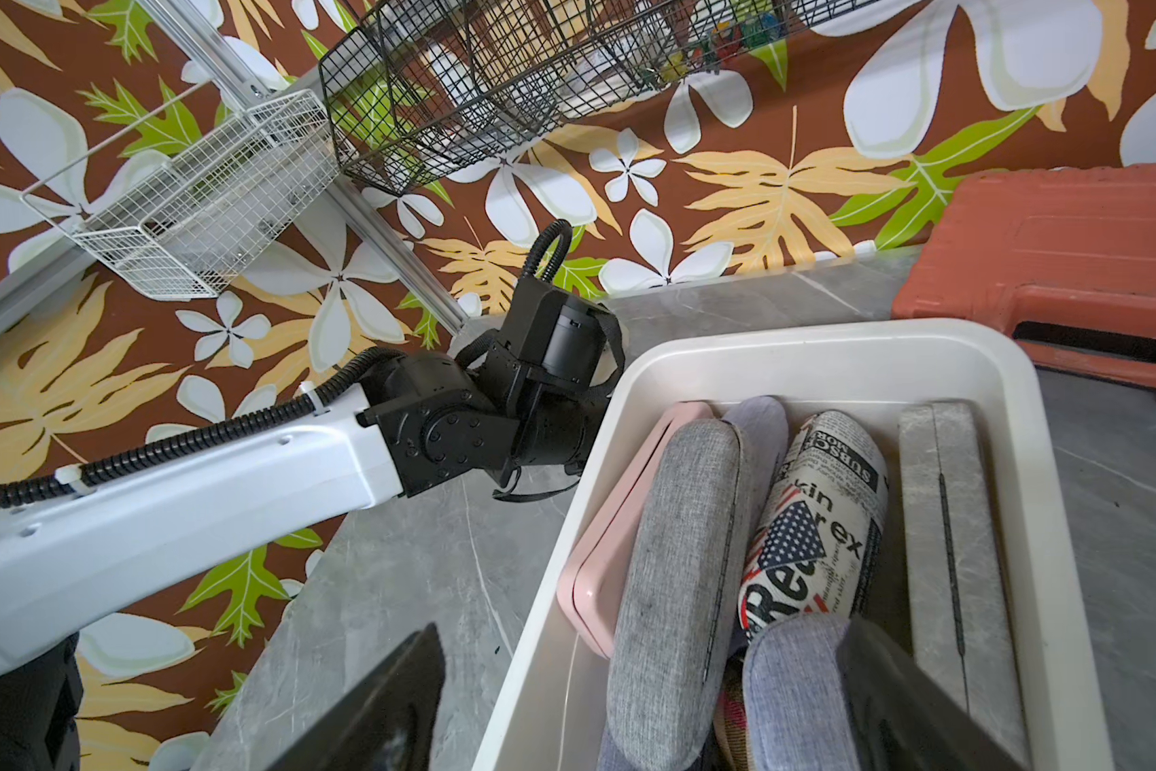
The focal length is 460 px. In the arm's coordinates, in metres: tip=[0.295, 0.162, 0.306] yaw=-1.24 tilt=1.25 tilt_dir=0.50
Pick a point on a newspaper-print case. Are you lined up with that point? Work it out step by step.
Newspaper-print case: pixel (820, 511)
Going straight down, the gripper lands at: (760, 744)
Error right in the picture ≈ 0.041 m
Error up in the picture ≈ 0.096 m
Picture right, in the arm's axes = (cos(yaw), sin(yaw)) = (cos(-1.24), sin(-1.24)) = (0.325, -0.946)
Picture up, in the arm's axes = (-sin(yaw), cos(yaw)) = (0.946, 0.325)
Move = error right * picture right + error up * picture up = 0.041 * (0.325, -0.946) + 0.096 * (0.946, 0.325) = (0.104, -0.008) m
Goal = tip + move = (0.295, 0.162) + (0.104, -0.008) = (0.399, 0.154) m
Length of the move = sqrt(0.104^2 + (-0.008)^2) = 0.104 m
Lined up (within 0.02 m)? 0.104 >= 0.02, so no
